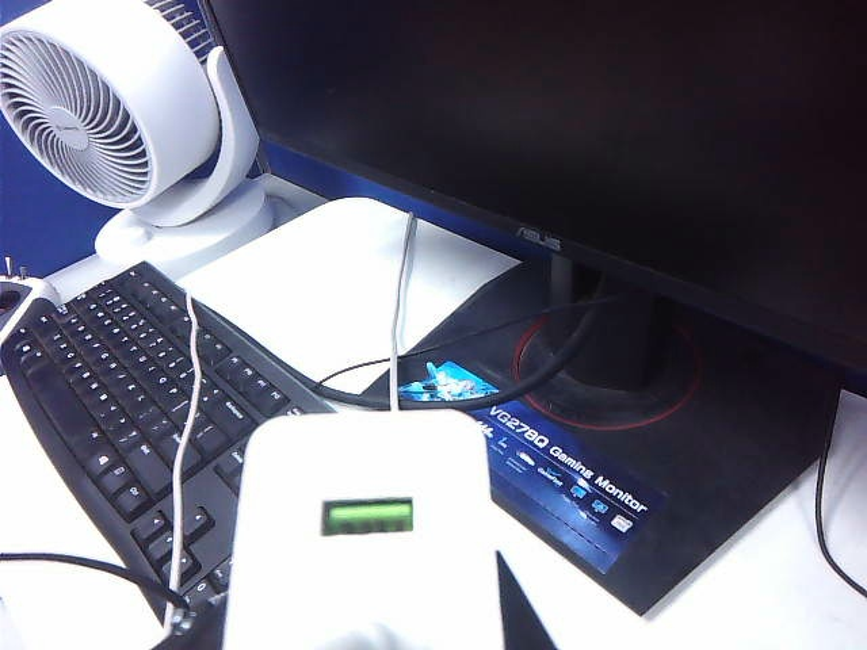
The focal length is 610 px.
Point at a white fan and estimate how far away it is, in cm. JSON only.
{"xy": [122, 122], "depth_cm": 59.1}
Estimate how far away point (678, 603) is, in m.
0.31
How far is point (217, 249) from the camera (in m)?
0.70
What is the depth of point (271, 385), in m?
0.45
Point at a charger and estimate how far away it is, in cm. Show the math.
Location: (359, 522)
Edges: (237, 530), (489, 530)
Size in the image = 489 - 237 = 252 px
Real size ≈ 3.4 cm
Distance = focal length × real size / size in the image = 610 × 3.4 / 252 = 8.2 cm
